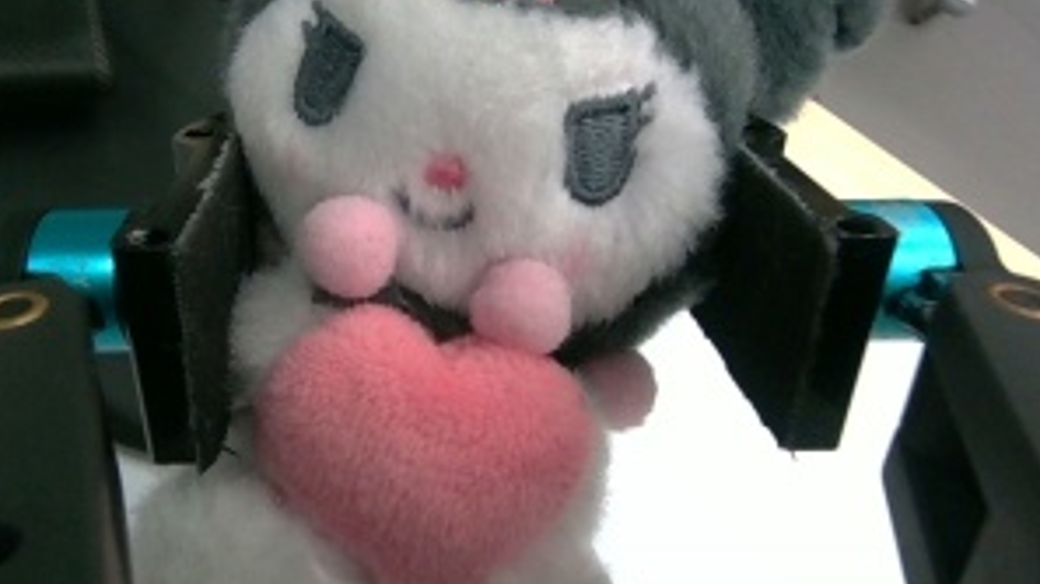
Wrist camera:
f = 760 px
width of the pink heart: 1.3 in.
